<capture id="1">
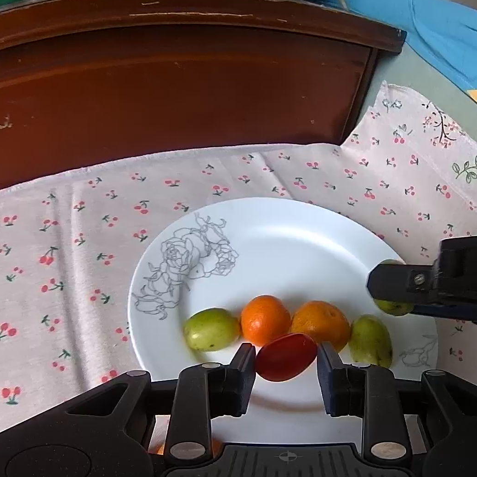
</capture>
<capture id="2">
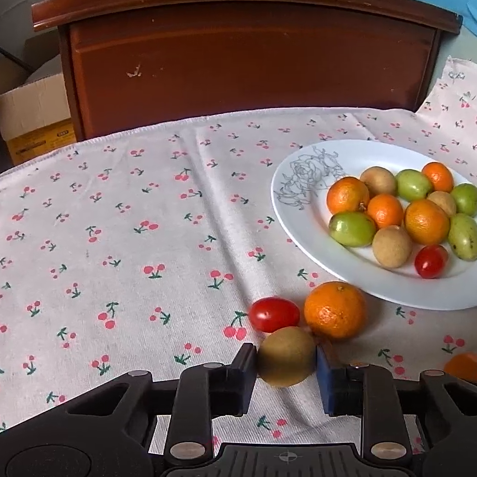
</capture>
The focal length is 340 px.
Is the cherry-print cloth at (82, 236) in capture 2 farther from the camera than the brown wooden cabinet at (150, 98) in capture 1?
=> No
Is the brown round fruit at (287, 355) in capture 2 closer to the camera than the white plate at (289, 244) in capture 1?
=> Yes
